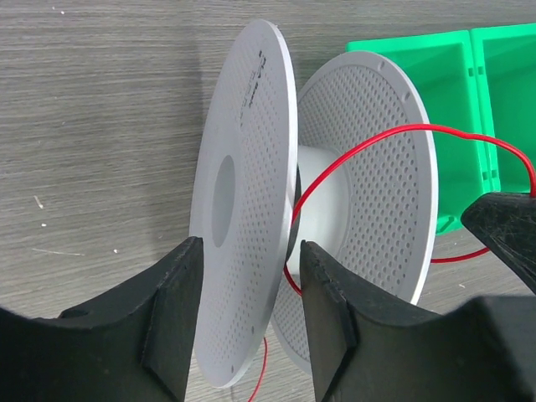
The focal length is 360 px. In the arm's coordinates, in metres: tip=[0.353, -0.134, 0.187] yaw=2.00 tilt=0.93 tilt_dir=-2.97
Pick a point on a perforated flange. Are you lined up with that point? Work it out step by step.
Perforated flange: pixel (358, 98)
Spot straight below the gripper: (250, 246)
Error right in the image ≈ 0.069 m
Error up in the image ≈ 0.075 m
Image right, in the arm's axes = (cos(yaw), sin(yaw)) = (cos(2.00), sin(2.00)) = (-0.416, 0.909)
Image up, in the arm's axes = (-sin(yaw), cos(yaw)) = (-0.909, -0.416)
Move = error right * image right + error up * image up = 0.069 * (-0.416, 0.909) + 0.075 * (-0.909, -0.416) = (-0.097, 0.032) m
New position = tip + move = (0.353, -0.134) + (-0.097, 0.032) = (0.256, -0.102) m
Distance to move = sqrt((-0.097)^2 + 0.032^2) = 0.102 m
Lined up (within 0.02 m)? 0.102 >= 0.02, so no
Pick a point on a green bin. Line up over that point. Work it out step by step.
Green bin: pixel (432, 56)
Spot straight below the gripper: (250, 246)
Error right in the image ≈ 0.205 m
Error up in the image ≈ 0.152 m
Image right, in the arm's axes = (cos(yaw), sin(yaw)) = (cos(2.00), sin(2.00)) = (-0.416, 0.909)
Image up, in the arm's axes = (-sin(yaw), cos(yaw)) = (-0.909, -0.416)
Move = error right * image right + error up * image up = 0.205 * (-0.416, 0.909) + 0.152 * (-0.909, -0.416) = (-0.223, 0.123) m
New position = tip + move = (0.353, -0.134) + (-0.223, 0.123) = (0.130, -0.011) m
Distance to move = sqrt((-0.223)^2 + 0.123^2) = 0.255 m
Lined up before the move (within 0.02 m)? 0.255 >= 0.02, so no
